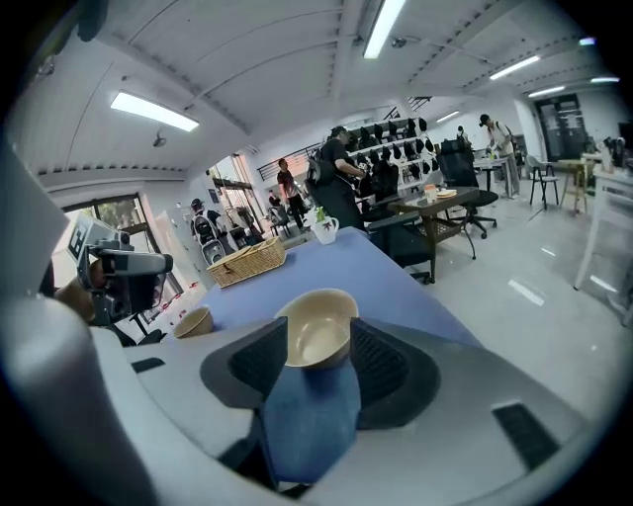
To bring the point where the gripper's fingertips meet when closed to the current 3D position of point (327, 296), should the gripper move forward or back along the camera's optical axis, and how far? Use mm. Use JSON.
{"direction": "forward", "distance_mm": 108}

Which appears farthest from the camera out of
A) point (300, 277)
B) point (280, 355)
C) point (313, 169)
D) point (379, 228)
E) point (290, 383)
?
point (313, 169)

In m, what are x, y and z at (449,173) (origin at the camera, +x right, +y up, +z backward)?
(1.648, 0.945, -1.416)

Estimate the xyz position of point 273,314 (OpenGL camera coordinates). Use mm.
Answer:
(-99, -145, -297)

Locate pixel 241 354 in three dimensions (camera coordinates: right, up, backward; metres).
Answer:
(-0.035, -0.048, -0.054)

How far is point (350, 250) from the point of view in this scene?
0.45 meters

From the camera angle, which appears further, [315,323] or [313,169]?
[313,169]

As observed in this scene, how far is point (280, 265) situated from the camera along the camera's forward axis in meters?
0.55

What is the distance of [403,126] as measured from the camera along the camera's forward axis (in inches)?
83.89

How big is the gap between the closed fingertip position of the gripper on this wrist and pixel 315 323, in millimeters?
124

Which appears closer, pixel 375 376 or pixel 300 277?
pixel 375 376

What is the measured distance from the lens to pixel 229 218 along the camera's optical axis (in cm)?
421.3

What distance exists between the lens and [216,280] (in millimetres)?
541

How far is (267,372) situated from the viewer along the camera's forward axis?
7.0 centimetres

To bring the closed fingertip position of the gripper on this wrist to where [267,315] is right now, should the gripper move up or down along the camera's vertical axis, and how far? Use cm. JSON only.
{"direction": "down", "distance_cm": 9.6}

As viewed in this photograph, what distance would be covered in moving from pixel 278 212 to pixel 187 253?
2.13 m

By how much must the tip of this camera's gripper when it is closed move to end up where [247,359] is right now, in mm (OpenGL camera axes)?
(-27, 0, 49)

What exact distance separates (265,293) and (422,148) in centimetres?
336.6

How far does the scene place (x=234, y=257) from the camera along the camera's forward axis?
1.716 ft

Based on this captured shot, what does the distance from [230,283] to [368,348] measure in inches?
24.62

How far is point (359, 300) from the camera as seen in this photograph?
0.25m

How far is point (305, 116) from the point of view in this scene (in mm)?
2499

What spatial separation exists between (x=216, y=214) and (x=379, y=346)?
106.44 inches

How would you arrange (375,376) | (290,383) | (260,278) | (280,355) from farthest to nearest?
(260,278) > (290,383) > (280,355) > (375,376)

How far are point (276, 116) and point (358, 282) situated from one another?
3.62 metres

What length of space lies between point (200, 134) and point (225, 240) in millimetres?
2052
